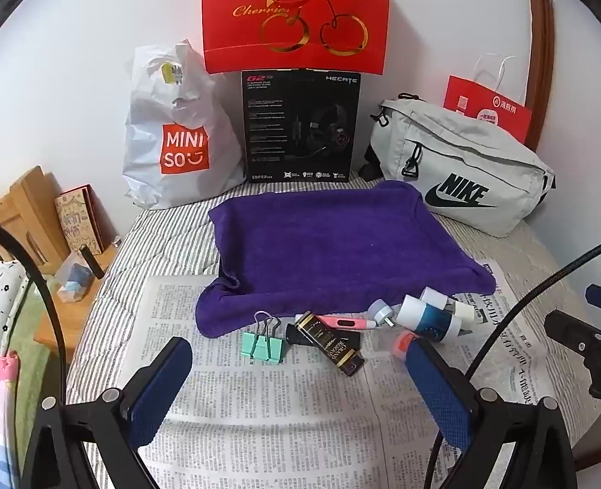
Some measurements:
Verify: point (138, 408) has smaller depth from the camera than point (126, 252).
yes
So how far away from us is point (149, 267) in this picture?
34.1 cm
how much behind point (399, 418) is point (301, 132)
26.4 cm
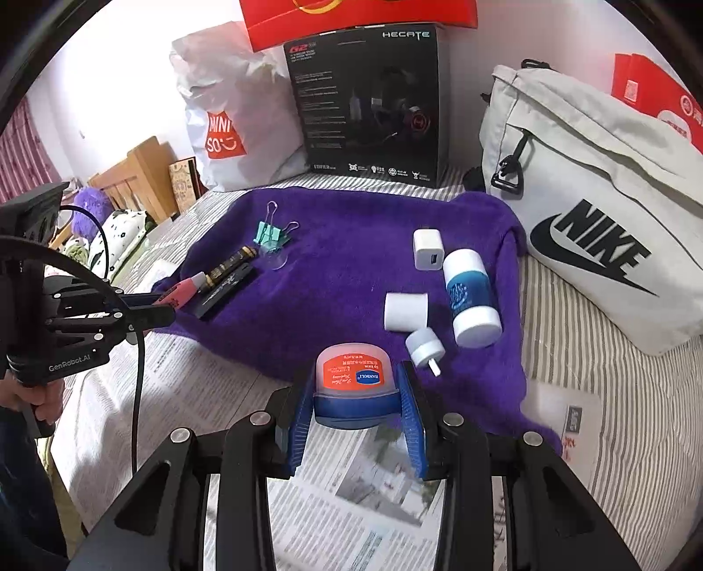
Verify: point (548, 392) has smaller depth from the camera than point (228, 384).
yes
So how far away from us is point (145, 160) in this picture?
58.4 cm
how much behind point (465, 374) is point (306, 101)
13.0 cm
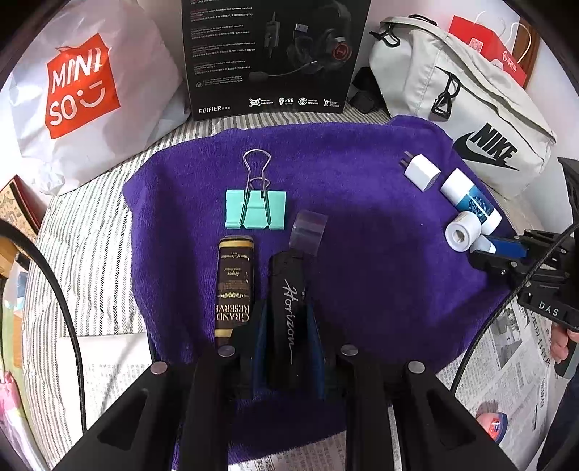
Verify: point (138, 244) has smaller depth from the camera than point (323, 373).
no
So how far away from us is point (327, 186) in this picture?
18.2 cm
how much behind point (398, 386) is point (450, 319)
7.0 cm
